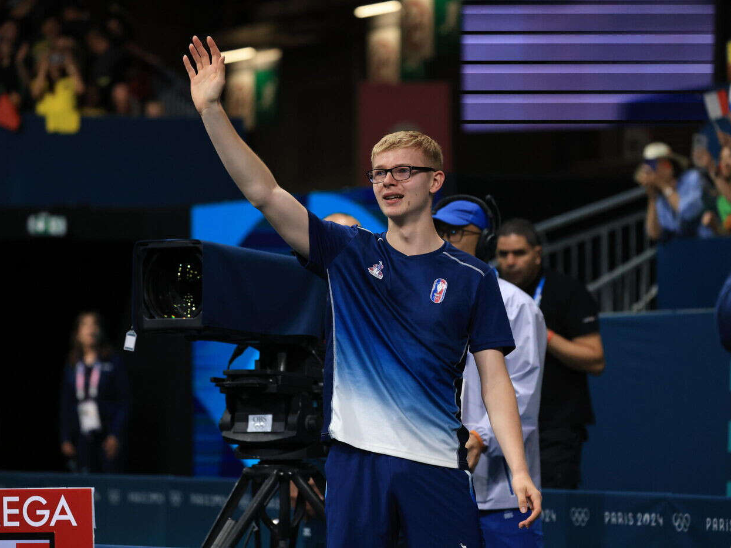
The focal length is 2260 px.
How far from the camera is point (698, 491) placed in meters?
14.7

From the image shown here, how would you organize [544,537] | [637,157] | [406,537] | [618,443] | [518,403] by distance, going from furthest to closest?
[637,157], [618,443], [544,537], [518,403], [406,537]

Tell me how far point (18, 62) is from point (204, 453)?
6248mm

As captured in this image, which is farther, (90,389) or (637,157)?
(637,157)

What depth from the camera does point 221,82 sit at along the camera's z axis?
19.5ft

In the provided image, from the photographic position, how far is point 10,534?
7.53 metres

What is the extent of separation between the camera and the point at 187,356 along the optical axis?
21308mm

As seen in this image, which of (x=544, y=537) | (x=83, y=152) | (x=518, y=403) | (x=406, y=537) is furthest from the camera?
(x=83, y=152)

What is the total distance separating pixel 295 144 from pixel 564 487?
25.7m

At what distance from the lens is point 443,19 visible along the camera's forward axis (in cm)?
2867

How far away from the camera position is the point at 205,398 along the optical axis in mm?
20760

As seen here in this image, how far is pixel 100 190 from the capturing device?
23674 mm

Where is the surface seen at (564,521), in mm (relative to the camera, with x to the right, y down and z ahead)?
(1016, 1266, 11533)

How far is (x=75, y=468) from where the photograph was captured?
2055 cm

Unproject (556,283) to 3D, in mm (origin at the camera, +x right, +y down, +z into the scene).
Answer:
(926, 47, 10971)

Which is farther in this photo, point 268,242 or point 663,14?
point 663,14

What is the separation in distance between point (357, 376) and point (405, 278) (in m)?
0.30

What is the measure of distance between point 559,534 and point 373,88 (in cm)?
1499

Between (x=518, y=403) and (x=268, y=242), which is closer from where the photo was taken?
(x=518, y=403)

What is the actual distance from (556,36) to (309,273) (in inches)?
712

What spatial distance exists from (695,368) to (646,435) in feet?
2.25

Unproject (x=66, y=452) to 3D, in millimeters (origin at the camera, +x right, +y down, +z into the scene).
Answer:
(-2671, 1589, 20189)

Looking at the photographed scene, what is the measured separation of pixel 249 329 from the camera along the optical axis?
7.42 metres
